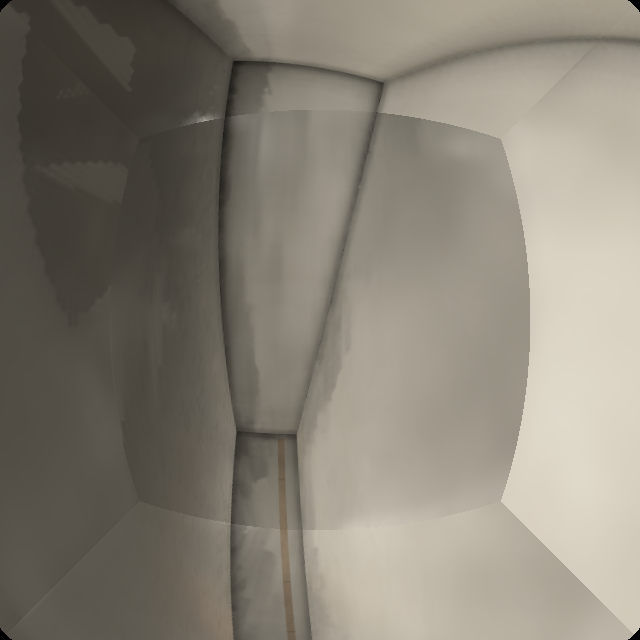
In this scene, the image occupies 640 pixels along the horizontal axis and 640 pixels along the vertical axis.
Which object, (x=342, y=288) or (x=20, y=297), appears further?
(x=342, y=288)

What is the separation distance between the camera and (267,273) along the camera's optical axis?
545 millimetres

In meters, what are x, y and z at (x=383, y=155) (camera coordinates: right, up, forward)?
(0.091, 0.236, 0.327)

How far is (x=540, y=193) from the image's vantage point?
99mm

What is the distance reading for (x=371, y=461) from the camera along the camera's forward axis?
11.63 inches

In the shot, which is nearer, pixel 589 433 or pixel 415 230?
pixel 589 433

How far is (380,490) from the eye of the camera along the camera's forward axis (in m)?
0.258

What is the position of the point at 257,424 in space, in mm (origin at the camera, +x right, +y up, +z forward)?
(-241, -403, 962)

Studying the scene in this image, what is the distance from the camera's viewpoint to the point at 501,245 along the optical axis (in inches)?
5.26

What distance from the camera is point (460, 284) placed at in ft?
0.574

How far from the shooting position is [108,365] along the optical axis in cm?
15.0

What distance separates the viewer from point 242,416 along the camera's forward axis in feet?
3.003

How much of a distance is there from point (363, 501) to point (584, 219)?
0.370 m

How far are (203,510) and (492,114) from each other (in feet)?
2.208

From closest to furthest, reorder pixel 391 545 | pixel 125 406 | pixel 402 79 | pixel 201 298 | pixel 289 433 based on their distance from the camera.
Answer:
pixel 125 406, pixel 391 545, pixel 402 79, pixel 201 298, pixel 289 433

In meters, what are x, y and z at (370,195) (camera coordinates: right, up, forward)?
(0.078, 0.193, 0.379)

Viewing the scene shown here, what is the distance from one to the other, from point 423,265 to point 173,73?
29.6 cm

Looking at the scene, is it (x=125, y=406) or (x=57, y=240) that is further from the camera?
(x=125, y=406)

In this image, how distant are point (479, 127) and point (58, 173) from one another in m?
0.266

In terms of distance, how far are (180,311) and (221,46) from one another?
1.198 feet

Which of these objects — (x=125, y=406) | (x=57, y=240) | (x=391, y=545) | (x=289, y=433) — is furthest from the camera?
(x=289, y=433)

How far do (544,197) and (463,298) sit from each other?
0.092 metres

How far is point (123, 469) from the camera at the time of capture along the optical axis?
0.154m
